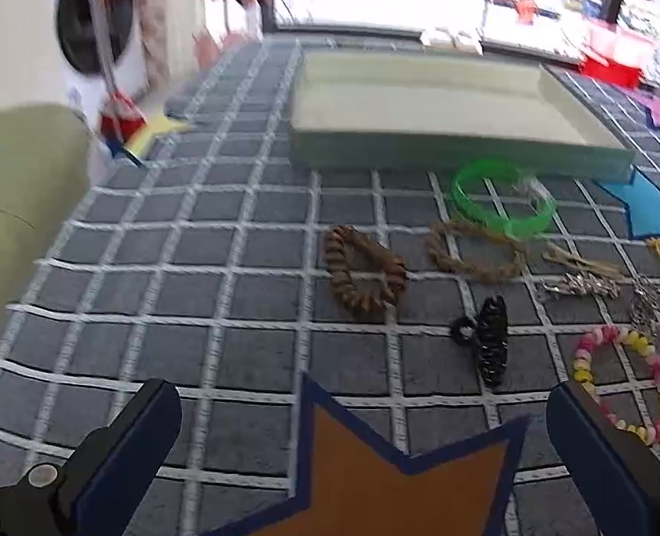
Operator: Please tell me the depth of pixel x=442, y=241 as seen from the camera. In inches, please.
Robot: 10.4 inches.
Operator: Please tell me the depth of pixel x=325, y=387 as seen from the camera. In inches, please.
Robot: 7.6 inches.
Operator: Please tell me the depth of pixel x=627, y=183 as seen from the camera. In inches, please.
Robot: 12.7 inches.
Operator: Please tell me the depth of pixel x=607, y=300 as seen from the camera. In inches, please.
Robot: 8.9 inches.
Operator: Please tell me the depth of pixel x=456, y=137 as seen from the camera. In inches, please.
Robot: 11.4 inches.
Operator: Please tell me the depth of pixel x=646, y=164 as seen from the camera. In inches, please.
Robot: 13.9 inches.
